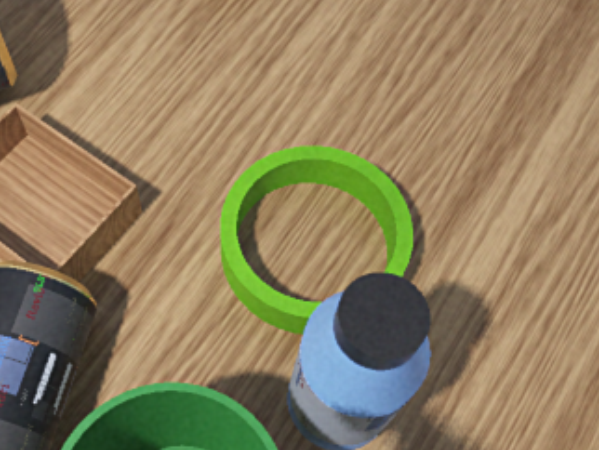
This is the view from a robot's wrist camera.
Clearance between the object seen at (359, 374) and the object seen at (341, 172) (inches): 0.3 inches
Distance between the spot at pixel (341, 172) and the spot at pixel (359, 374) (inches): 5.9 inches
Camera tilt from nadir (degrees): 27 degrees
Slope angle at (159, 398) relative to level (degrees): 85 degrees
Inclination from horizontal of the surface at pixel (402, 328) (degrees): 0 degrees
